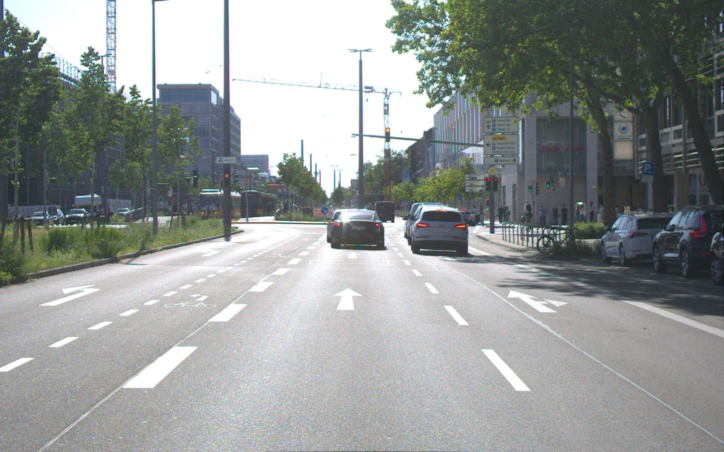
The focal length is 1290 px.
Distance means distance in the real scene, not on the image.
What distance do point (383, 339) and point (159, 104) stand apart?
118 ft

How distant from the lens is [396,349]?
43.6 feet

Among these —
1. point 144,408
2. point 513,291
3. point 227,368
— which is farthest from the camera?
point 513,291

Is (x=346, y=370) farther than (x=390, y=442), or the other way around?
(x=346, y=370)

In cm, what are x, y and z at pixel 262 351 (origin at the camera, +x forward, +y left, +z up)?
(1297, 97, -130)

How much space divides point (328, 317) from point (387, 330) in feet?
5.37

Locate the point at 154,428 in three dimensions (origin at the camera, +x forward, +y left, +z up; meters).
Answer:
(8.52, 1.36, -1.36)

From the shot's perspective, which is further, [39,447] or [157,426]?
[157,426]

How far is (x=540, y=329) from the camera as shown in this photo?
15744 mm

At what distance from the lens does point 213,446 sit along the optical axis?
785 cm

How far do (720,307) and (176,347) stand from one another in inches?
389

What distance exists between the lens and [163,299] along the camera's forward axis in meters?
19.2

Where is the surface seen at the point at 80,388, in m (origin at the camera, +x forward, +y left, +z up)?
(10.35, 2.23, -1.33)

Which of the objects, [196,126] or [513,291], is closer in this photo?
[513,291]

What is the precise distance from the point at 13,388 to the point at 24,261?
14.2 meters

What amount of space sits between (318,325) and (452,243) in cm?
2825

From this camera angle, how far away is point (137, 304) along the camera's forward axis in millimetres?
18312

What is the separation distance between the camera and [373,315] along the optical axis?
1723 cm

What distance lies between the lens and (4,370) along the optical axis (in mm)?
11226

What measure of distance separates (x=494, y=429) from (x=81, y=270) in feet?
63.0

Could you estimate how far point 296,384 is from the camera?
10617 mm

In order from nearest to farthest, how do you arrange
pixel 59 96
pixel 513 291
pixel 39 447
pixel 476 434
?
pixel 39 447
pixel 476 434
pixel 513 291
pixel 59 96

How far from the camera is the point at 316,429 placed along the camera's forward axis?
8.49 metres
